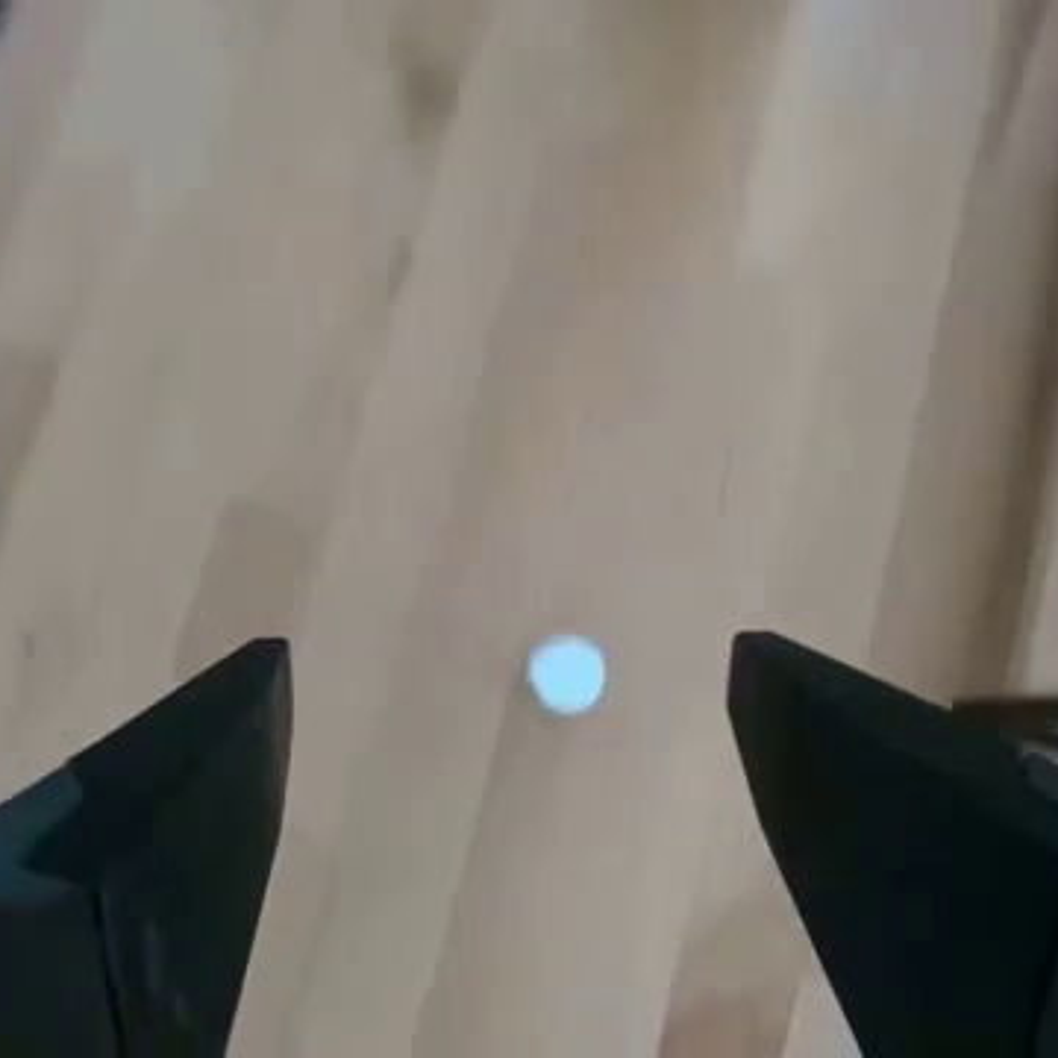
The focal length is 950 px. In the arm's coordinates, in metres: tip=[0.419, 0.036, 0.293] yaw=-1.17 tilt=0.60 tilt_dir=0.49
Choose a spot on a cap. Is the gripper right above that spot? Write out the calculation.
Cap: at (568, 677)
Going straight down, the gripper lands at: (498, 731)
Offset right in the image ≈ 0.024 m
Offset up in the image ≈ 0.017 m
Image right, in the arm's axes = (cos(yaw), sin(yaw)) = (cos(-1.17), sin(-1.17)) = (0.390, -0.921)
Image up, in the arm's axes = (-sin(yaw), cos(yaw)) = (0.921, 0.390)
Move = offset right * image right + offset up * image up = 0.024 * (0.390, -0.921) + 0.017 * (0.921, 0.390) = (0.025, -0.015) m
Goal = tip + move = (0.419, 0.036) + (0.025, -0.015) = (0.444, 0.021) m
Length of the move = sqrt(0.025^2 + (-0.015)^2) = 0.029 m
Lined up (within 0.02 m)? 0.029 >= 0.02, so no
